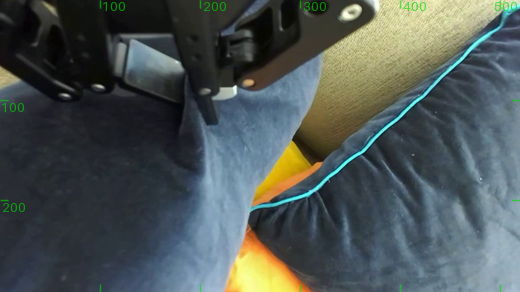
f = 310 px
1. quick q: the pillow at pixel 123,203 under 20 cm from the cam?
Yes
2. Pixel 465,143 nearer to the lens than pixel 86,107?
No
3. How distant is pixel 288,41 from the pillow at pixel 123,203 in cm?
~8 cm
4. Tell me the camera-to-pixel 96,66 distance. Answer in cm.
~10 cm
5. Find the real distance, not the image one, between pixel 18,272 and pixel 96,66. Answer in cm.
~7 cm
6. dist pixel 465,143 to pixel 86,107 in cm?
~37 cm
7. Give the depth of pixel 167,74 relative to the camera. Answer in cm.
~11 cm
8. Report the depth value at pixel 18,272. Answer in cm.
~10 cm
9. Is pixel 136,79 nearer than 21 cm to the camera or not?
Yes
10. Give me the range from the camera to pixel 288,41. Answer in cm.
~10 cm
